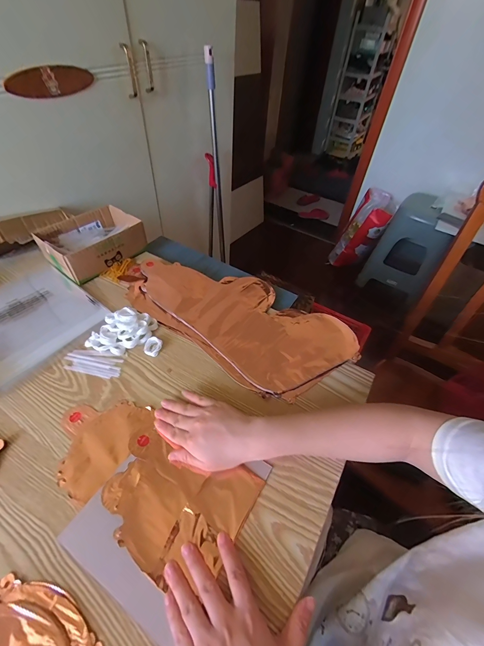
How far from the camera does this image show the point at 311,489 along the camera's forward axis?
0.359m

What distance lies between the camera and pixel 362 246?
6.223 feet

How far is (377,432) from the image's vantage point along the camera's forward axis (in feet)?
1.127

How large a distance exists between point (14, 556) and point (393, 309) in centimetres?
192.4

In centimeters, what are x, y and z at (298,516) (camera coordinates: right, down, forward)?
(6.7, 23.0, 34.0)

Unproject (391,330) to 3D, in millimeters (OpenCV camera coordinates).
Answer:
(948, 46, 1816)

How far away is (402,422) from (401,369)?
716mm

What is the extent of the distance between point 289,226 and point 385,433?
2344 mm

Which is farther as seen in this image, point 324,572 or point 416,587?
point 324,572

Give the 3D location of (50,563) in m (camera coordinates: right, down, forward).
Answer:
(-0.201, 0.252, 0.299)

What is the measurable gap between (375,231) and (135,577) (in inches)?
77.91

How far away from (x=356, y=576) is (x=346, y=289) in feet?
5.858

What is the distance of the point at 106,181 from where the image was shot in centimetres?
87.2

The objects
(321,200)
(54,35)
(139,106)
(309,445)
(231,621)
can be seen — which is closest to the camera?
(231,621)

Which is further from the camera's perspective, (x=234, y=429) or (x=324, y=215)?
(x=324, y=215)

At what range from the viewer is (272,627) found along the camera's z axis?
0.277 metres

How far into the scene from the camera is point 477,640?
0.191 m

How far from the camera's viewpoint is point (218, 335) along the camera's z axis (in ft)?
1.678

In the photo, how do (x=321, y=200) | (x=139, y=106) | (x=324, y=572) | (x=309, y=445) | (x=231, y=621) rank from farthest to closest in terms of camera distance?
(x=321, y=200) → (x=139, y=106) → (x=324, y=572) → (x=309, y=445) → (x=231, y=621)

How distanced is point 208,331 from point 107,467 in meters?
0.254

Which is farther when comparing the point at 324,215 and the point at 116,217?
the point at 324,215

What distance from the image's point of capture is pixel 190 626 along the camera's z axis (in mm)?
264

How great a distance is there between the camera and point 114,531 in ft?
1.017
